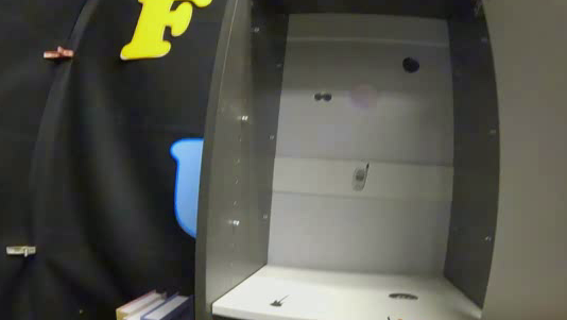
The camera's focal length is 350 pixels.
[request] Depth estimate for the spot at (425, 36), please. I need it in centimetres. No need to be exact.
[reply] 62 cm.
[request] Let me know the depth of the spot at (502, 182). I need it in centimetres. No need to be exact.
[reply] 34 cm.
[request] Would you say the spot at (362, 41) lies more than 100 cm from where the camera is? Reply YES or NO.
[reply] NO.
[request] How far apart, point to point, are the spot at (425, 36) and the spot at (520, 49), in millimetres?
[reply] 356 mm.
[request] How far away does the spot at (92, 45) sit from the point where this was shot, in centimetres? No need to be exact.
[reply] 93 cm.
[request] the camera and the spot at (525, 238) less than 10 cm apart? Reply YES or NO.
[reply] NO.
